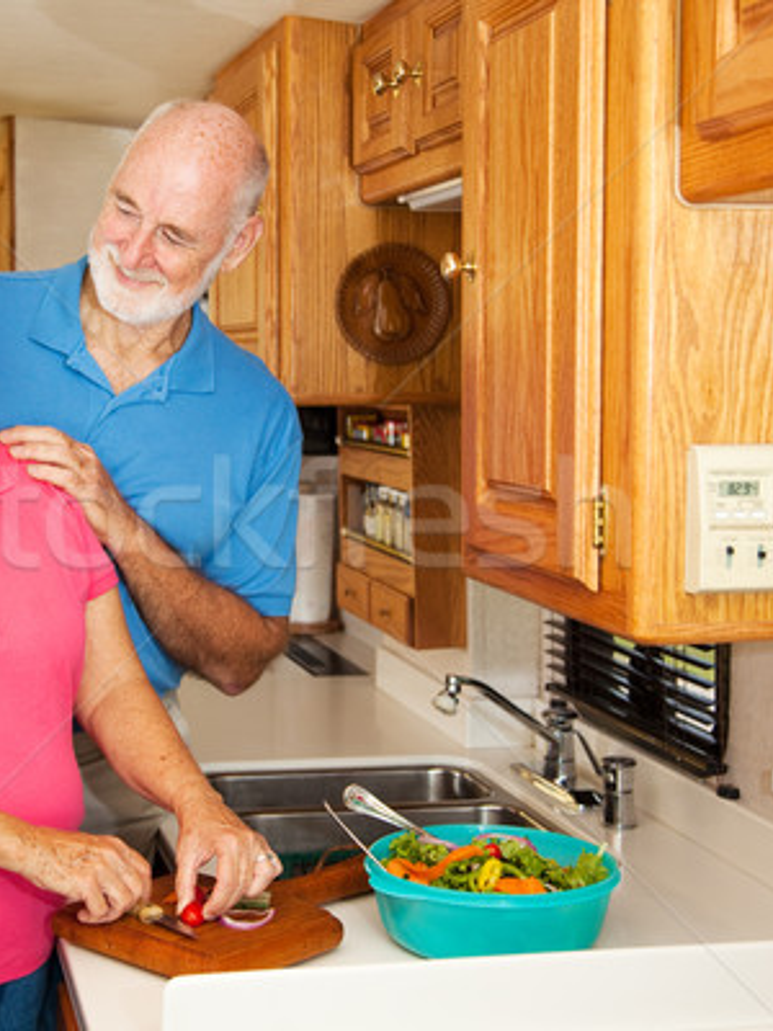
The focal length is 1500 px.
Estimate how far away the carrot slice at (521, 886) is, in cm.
144.7
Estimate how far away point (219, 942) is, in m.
1.421
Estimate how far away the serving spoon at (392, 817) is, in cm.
166.8
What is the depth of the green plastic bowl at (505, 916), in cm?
139.4
